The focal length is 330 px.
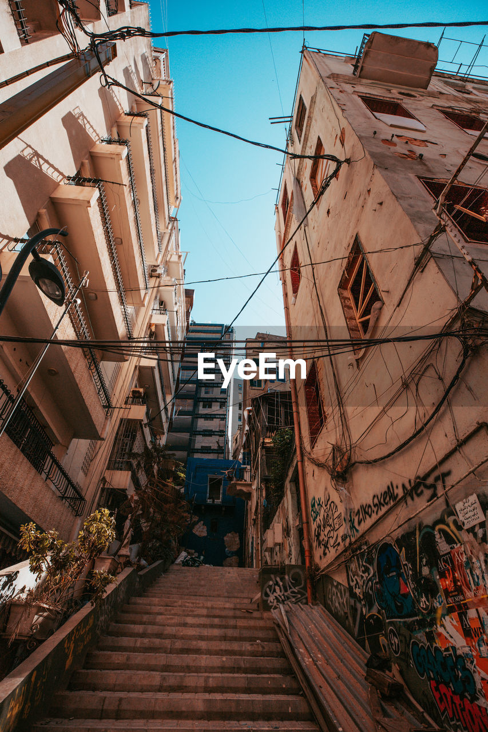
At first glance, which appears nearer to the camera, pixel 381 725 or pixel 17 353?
pixel 381 725

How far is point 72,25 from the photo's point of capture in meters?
8.04

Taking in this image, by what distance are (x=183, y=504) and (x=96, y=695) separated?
422 inches

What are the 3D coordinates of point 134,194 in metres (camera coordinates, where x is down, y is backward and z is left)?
(-6.19, -11.92, 3.96)

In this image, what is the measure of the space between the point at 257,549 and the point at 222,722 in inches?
613

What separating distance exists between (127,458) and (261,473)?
703cm

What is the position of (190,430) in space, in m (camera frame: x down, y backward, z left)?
(10.15, -51.72, 8.31)

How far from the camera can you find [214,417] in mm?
53312

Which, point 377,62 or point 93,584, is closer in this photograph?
point 93,584

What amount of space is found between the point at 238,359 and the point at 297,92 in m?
11.2

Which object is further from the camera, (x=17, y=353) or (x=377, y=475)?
(x=17, y=353)

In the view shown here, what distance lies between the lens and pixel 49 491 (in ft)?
26.6

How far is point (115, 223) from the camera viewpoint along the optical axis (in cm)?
1198

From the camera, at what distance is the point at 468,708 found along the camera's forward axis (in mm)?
2996

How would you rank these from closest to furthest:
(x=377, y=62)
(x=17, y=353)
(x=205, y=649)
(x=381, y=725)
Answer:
(x=381, y=725) → (x=205, y=649) → (x=17, y=353) → (x=377, y=62)

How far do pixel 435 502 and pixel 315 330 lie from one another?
6.58m

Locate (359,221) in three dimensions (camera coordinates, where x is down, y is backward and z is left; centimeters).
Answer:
(-295, -676, -236)

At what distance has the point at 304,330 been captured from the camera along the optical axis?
36.6ft

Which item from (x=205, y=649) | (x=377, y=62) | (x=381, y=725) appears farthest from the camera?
(x=377, y=62)

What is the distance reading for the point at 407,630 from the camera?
4.07 m

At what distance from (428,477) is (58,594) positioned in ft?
23.5

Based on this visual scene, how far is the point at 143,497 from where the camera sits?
11.4 m

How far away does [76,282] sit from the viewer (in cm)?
1041
